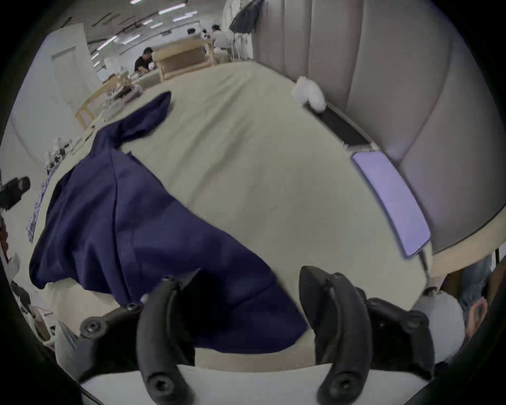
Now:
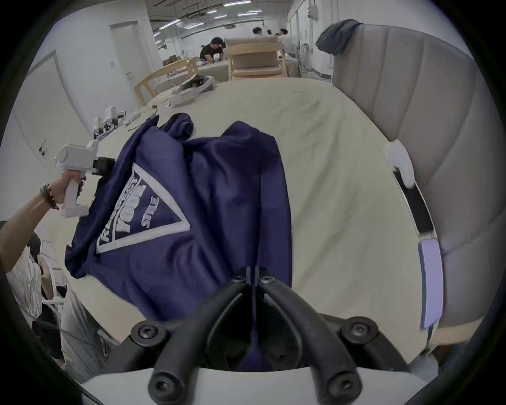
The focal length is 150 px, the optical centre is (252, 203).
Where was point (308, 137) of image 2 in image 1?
[207, 103]
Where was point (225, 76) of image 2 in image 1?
[158, 81]
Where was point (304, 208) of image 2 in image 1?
[189, 155]
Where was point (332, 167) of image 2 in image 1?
[224, 117]
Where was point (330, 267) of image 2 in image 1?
[214, 198]
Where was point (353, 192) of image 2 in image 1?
[245, 128]
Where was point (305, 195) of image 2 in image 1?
[191, 145]
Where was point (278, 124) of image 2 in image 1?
[183, 103]
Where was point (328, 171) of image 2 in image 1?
[219, 121]
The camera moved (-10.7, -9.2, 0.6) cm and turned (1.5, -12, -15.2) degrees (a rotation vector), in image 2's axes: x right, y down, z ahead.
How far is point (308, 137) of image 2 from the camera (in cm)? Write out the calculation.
In image 1: (207, 103)
Lens distortion: too large to triangulate
Estimated depth ≈ 30.7 cm
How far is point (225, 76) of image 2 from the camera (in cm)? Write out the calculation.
In image 1: (158, 81)
Lens distortion: too large to triangulate
Estimated depth ≈ 135.3 cm
